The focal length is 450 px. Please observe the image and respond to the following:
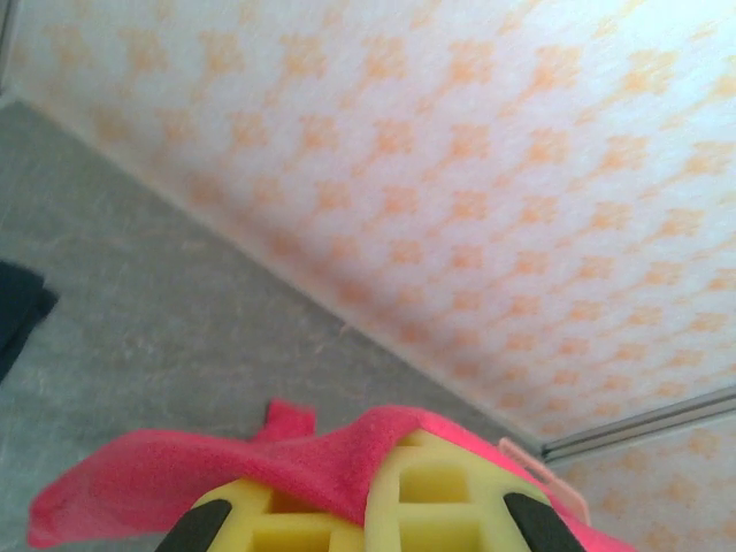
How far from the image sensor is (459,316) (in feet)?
2.533

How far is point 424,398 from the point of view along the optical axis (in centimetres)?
80.6

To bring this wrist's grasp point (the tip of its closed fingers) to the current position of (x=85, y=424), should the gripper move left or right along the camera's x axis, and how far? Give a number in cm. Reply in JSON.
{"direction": "left", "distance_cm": 27.3}

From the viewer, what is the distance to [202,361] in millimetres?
557

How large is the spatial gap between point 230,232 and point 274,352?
197 millimetres

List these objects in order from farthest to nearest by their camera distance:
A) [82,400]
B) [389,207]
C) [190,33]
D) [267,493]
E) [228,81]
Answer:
[389,207]
[228,81]
[190,33]
[82,400]
[267,493]

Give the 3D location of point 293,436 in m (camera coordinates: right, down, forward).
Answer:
(-0.087, 0.201, 0.570)

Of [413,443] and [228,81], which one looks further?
[228,81]

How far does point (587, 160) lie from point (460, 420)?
51.3cm

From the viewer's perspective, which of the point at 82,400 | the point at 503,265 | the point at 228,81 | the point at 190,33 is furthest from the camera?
the point at 503,265

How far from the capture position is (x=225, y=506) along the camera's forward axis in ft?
0.205

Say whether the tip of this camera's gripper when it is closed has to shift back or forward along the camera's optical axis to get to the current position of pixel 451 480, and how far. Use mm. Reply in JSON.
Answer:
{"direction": "back", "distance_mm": 23}

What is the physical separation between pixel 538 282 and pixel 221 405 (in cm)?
49.2

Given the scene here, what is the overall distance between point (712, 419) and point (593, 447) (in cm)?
22.3

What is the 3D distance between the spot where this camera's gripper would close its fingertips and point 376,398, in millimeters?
652

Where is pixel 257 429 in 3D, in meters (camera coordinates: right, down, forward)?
(-0.131, 0.189, 0.560)

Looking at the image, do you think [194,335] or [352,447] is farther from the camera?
[194,335]

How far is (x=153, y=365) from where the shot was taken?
20.24 inches

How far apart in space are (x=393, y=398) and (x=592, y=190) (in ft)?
1.424

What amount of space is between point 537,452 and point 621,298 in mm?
463

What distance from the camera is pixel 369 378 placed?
0.738m

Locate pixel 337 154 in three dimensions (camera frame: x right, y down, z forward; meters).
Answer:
(-0.033, -0.160, 0.592)

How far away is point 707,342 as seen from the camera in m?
0.745

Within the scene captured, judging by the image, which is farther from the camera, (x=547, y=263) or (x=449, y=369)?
(x=449, y=369)

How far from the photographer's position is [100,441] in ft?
1.455

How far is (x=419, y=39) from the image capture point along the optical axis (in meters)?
0.486

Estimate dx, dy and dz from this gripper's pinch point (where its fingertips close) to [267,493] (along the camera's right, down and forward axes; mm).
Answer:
(-16, -2, -26)
